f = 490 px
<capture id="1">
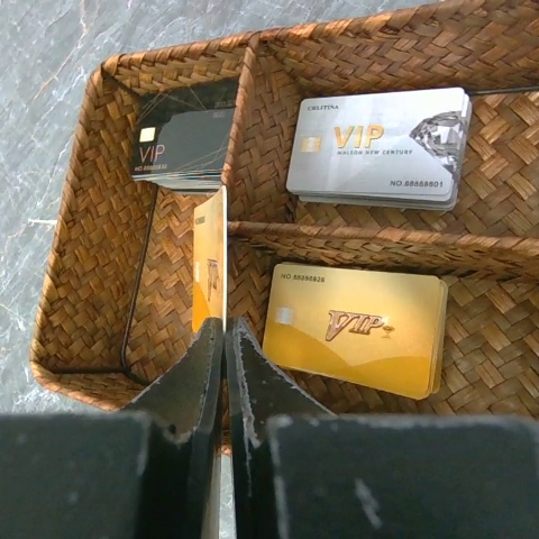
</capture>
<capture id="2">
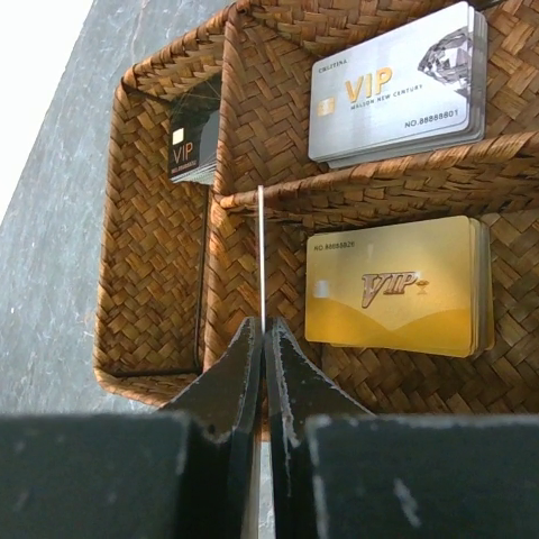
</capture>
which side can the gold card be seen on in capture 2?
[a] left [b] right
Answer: [b]
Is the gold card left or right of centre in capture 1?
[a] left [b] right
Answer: [b]
